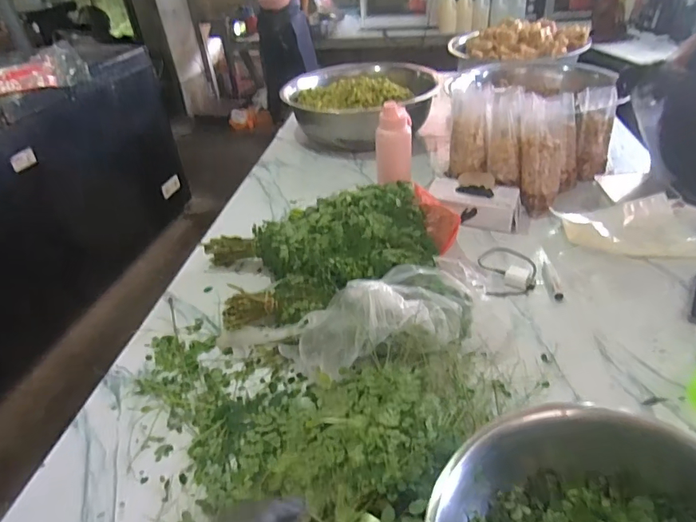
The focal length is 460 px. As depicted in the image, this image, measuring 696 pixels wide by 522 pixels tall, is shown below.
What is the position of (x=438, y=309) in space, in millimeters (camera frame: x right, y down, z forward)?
(154, 82, 785)

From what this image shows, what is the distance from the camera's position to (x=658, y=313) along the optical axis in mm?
851

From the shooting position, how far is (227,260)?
1.070 meters

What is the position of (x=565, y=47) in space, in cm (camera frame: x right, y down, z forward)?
(84.5, -83.0, 180.0)

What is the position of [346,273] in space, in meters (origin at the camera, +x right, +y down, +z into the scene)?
(-0.004, 0.023, 0.870)

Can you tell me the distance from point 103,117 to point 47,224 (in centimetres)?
54.2

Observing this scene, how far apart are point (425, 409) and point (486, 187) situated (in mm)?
658

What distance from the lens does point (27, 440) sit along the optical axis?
151.6 centimetres

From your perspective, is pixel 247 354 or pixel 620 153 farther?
pixel 620 153

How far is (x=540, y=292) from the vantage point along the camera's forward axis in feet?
3.038

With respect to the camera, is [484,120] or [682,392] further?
[484,120]

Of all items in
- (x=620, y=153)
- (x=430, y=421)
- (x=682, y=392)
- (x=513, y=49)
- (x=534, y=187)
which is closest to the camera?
(x=430, y=421)

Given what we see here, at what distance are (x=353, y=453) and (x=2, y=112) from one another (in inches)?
70.14

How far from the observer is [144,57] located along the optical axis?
229.3cm

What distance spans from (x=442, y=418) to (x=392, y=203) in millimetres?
469

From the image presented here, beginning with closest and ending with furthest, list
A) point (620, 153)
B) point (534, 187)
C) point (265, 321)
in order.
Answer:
point (265, 321), point (534, 187), point (620, 153)

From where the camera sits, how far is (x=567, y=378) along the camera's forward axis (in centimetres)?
76.5

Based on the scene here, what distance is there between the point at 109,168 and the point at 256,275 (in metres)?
1.494

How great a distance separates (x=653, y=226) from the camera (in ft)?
3.486

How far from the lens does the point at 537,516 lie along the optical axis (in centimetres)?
53.1

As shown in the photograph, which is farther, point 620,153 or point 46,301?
point 46,301

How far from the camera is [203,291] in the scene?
3.319ft

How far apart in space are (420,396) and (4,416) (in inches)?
62.69
